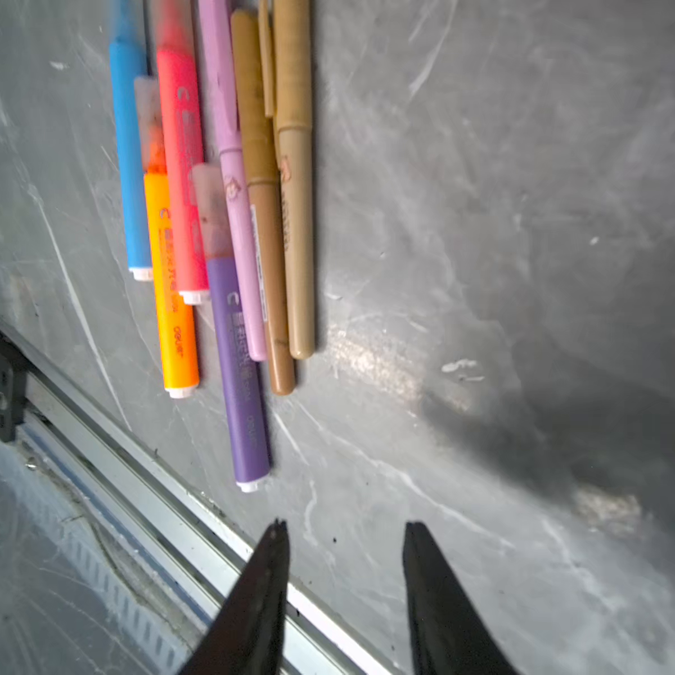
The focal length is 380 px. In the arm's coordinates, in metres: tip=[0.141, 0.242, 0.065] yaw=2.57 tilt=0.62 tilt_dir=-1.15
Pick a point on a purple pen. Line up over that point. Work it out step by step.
Purple pen: at (237, 367)
Going straight down, the gripper lands at: (413, 450)
Error right in the picture ≈ -0.075 m
Error up in the picture ≈ 0.023 m
Picture right, in the arm's axes = (cos(yaw), sin(yaw)) = (cos(2.57), sin(2.57)) = (-0.841, 0.541)
Picture up, in the arm's axes = (-sin(yaw), cos(yaw)) = (-0.541, -0.841)
Move = error right · picture right + error up · picture up = -0.075 · (-0.841, 0.541) + 0.023 · (-0.541, -0.841) = (0.051, -0.060) m
Target = tip + move = (0.141, 0.242) + (0.051, -0.060) = (0.192, 0.182) m
Length of the move = √(0.051² + (-0.060)²) = 0.079 m
Lined up before moving (within 0.02 m)? 0.079 ≥ 0.02, so no
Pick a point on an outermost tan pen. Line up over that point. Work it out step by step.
Outermost tan pen: at (293, 113)
Going straight down, the gripper lands at: (413, 450)
Error right in the picture ≈ -0.042 m
Error up in the picture ≈ 0.113 m
Picture right, in the arm's axes = (cos(yaw), sin(yaw)) = (cos(2.57), sin(2.57)) = (-0.841, 0.541)
Picture up, in the arm's axes = (-sin(yaw), cos(yaw)) = (-0.541, -0.841)
Move = error right · picture right + error up · picture up = -0.042 · (-0.841, 0.541) + 0.113 · (-0.541, -0.841) = (-0.026, -0.118) m
Target = tip + move = (0.141, 0.242) + (-0.026, -0.118) = (0.115, 0.124) m
Length of the move = √((-0.026)² + (-0.118)²) = 0.121 m
Lined up before moving (within 0.02 m)? 0.121 ≥ 0.02, so no
